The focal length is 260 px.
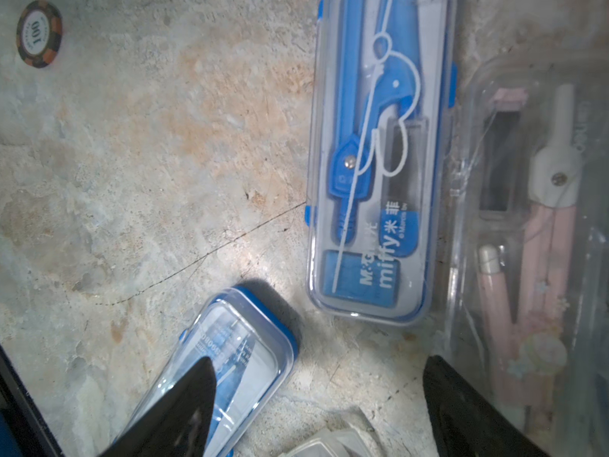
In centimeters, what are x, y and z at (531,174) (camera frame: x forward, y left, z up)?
(9.7, -8.9, 2.0)

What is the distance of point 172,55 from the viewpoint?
148mm

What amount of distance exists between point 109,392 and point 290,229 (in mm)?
153

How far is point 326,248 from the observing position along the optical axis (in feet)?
0.378

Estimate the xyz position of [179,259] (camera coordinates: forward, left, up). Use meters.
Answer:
(0.149, 0.070, -0.016)

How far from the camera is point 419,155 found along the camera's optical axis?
0.333 ft

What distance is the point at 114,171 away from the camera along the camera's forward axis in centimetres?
16.2

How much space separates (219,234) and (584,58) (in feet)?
0.557

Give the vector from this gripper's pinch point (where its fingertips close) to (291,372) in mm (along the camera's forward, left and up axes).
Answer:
(33, 11, -17)

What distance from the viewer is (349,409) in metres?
0.121

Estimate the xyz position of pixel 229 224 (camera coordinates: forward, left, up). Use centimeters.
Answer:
(13.8, 3.9, 0.2)

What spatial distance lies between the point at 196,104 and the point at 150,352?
13.6 cm

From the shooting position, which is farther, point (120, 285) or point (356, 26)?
point (120, 285)

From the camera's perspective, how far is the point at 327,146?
0.372ft

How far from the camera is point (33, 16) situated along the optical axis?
0.180 metres

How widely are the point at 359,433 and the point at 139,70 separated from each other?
218 mm

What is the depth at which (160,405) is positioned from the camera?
78 millimetres

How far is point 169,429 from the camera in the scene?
7.5 cm

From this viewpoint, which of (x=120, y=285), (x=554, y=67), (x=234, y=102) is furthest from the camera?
(x=120, y=285)

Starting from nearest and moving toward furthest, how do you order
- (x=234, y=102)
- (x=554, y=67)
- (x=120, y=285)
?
1. (x=554, y=67)
2. (x=234, y=102)
3. (x=120, y=285)

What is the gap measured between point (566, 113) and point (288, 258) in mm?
125

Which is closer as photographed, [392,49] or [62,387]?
[392,49]

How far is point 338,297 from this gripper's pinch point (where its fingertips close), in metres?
0.030

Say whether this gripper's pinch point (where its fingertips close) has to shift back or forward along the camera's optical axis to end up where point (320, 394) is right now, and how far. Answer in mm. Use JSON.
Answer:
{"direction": "forward", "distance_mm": 29}

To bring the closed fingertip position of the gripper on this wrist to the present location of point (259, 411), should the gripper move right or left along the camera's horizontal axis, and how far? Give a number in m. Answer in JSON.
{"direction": "left", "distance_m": 0.025}

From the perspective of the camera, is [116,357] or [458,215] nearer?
[458,215]

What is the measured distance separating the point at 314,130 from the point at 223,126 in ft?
0.167
